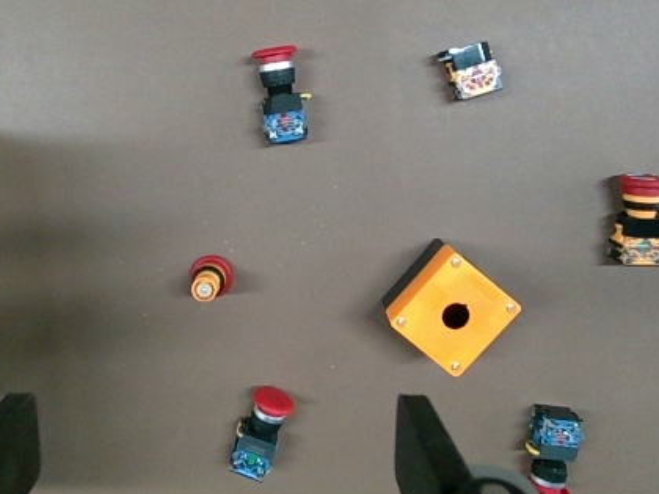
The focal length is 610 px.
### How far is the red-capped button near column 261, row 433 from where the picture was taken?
55 cm

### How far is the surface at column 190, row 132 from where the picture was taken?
51 cm

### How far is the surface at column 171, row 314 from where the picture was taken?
55 cm

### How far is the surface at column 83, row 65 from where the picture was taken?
50 cm

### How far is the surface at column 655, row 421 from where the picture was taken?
59 cm

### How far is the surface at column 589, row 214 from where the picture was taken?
54 cm

